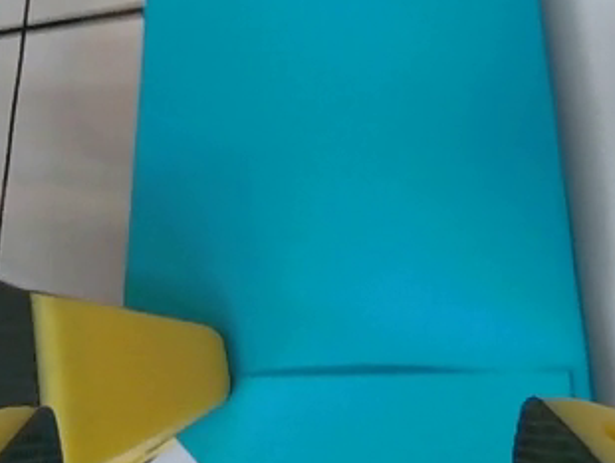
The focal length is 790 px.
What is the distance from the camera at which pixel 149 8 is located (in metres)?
0.208

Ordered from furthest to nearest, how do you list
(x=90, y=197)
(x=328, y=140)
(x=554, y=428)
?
(x=90, y=197)
(x=328, y=140)
(x=554, y=428)

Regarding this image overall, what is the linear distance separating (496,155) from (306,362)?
5.8cm

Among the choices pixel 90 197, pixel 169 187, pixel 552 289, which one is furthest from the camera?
pixel 90 197

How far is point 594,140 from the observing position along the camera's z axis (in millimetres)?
138

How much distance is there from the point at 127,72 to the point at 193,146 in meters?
0.065

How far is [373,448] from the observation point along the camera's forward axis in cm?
15.6

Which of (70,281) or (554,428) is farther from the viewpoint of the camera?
(70,281)

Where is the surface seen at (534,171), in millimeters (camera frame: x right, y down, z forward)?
(41, -11, 142)

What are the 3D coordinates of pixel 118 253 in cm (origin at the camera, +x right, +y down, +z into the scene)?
(-5.9, 0.7, 24.2)

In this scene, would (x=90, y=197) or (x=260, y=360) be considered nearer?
(x=260, y=360)

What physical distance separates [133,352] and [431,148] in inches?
2.78

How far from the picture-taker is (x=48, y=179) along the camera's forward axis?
0.278 m

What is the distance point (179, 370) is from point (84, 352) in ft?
0.067

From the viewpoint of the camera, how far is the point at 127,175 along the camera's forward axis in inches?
9.48

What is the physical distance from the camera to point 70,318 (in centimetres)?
14.6

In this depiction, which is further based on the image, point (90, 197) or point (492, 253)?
point (90, 197)

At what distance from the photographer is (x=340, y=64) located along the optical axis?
0.171m

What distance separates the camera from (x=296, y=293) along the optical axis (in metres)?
0.171

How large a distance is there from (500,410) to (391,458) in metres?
0.024

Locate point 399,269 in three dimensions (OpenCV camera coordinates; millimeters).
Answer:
(18, 7, 158)

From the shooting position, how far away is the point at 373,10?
167mm
